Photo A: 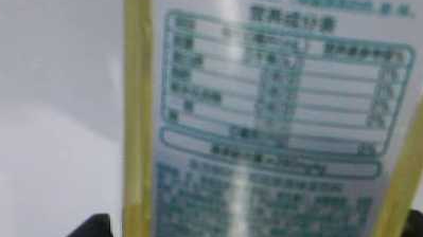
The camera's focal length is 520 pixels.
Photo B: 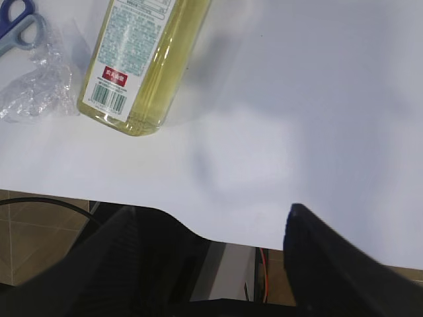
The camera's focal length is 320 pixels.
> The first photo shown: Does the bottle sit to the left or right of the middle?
Right.
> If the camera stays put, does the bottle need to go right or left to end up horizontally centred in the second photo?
Right.
